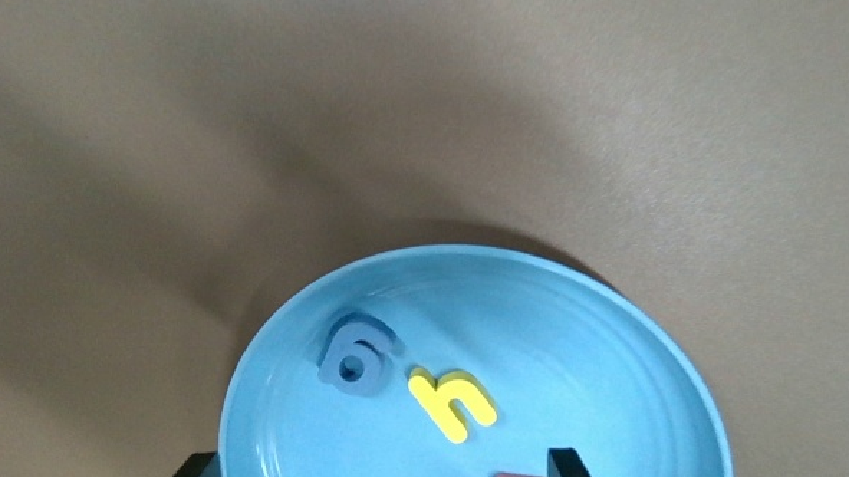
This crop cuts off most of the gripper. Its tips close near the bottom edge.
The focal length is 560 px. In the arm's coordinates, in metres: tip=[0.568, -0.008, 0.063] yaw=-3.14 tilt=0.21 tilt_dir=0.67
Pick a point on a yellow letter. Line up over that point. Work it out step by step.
Yellow letter: at (458, 385)
Where the gripper would land: (417, 371)
Offset right in the image ≈ 0.017 m
Offset up in the image ≈ -0.004 m
Image right, in the arm's axes = (cos(yaw), sin(yaw)) = (cos(-3.14), sin(-3.14)) = (-1.000, -0.002)
Image up, in the arm's axes = (-sin(yaw), cos(yaw)) = (0.002, -1.000)
Move = offset right × image right + offset up × image up = 0.017 × (-1.000, -0.002) + (-0.004) × (0.002, -1.000) = (-0.017, 0.004) m
Target = tip + move = (0.568, -0.008) + (-0.017, 0.004) = (0.551, -0.004) m
Distance to move = √((-0.017)² + 0.004²) = 0.017 m
Lined up before the move (within 0.02 m)? 0.017 < 0.02, so yes
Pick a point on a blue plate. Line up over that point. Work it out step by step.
Blue plate: at (325, 464)
Where the gripper would land: (417, 371)
Offset right in the image ≈ -0.042 m
Offset up in the image ≈ -0.048 m
Image right, in the arm's axes = (cos(yaw), sin(yaw)) = (cos(-3.14), sin(-3.14)) = (-1.000, -0.002)
Image up, in the arm's axes = (-sin(yaw), cos(yaw)) = (0.002, -1.000)
Move = offset right × image right + offset up × image up = -0.042 × (-1.000, -0.002) + (-0.048) × (0.002, -1.000) = (0.042, 0.048) m
Target = tip + move = (0.568, -0.008) + (0.042, 0.048) = (0.610, 0.040) m
Distance to move = √(0.042² + 0.048²) = 0.064 m
Lined up before the move (within 0.02 m)? 0.064 ≥ 0.02, so no
